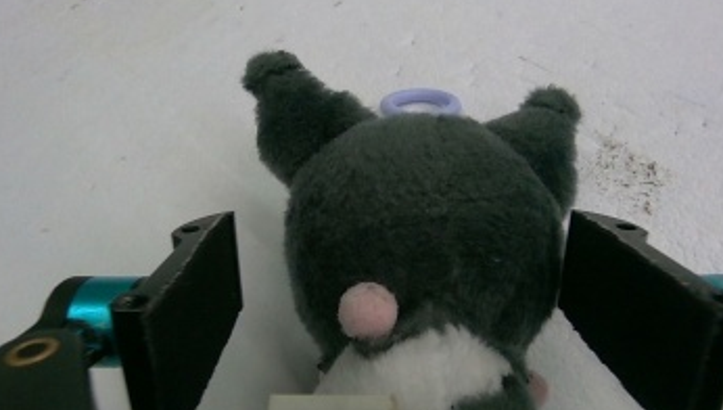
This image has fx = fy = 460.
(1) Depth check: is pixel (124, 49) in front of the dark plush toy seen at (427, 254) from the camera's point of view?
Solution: no
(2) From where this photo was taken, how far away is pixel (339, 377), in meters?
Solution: 0.066 m
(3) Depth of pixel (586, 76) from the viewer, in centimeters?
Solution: 16.9 cm
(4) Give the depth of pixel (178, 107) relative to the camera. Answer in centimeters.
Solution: 17.6 cm
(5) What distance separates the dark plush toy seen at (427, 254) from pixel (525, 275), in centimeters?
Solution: 2.0 cm
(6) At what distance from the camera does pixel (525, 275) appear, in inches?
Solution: 3.3 in
